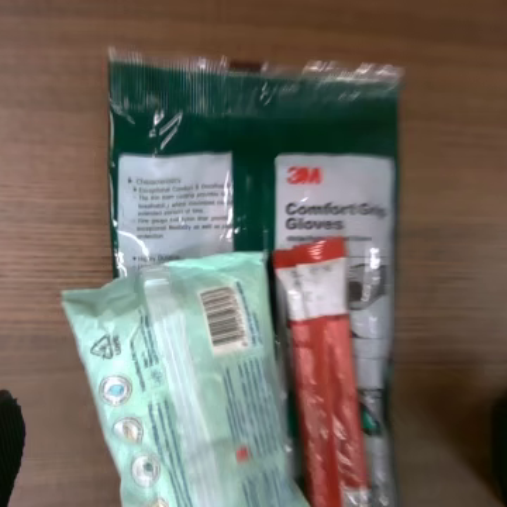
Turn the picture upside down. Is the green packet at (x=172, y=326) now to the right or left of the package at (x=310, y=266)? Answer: right
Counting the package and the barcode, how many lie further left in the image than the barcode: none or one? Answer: none
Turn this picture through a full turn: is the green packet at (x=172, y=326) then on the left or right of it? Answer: left
